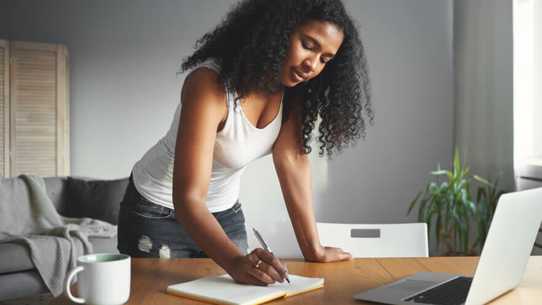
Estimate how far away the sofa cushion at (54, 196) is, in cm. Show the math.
Opposite edges: (55, 177), (61, 214)
Actual size ~ 25.0 cm
Size in pixels = sqrt((61 - 55)**2 + (214 - 177)**2) = 37 px
Focal length ~ 530 px
Depth = focal length * actual size / size in pixels = 530 * 25.0 / 37 = 358.1 cm
